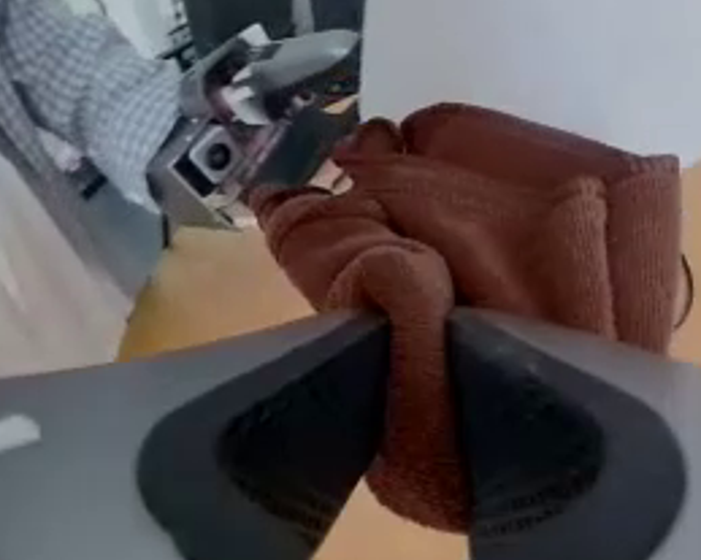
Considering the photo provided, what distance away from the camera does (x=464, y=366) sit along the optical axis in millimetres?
108

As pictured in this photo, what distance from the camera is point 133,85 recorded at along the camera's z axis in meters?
0.273

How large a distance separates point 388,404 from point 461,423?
20mm

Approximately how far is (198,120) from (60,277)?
0.195 meters

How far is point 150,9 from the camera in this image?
1.976 metres

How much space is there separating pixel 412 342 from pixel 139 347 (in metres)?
0.365

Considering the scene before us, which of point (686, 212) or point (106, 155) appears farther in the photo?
point (686, 212)

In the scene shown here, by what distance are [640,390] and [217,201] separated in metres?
0.260

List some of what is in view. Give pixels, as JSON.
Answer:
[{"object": "cloth", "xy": [499, 206]}]

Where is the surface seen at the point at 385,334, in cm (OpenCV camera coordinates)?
(0.9, 1.4, 11.1)

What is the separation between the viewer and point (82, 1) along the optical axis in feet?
8.992

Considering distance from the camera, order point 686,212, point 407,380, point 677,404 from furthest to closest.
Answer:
1. point 686,212
2. point 407,380
3. point 677,404

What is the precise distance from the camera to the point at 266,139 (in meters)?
0.285

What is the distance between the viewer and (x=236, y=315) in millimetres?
404

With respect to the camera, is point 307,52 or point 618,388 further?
point 307,52

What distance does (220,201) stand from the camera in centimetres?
27.5

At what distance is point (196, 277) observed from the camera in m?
0.452

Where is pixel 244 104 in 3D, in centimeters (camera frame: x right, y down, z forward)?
(-7.6, -11.5, 26.3)
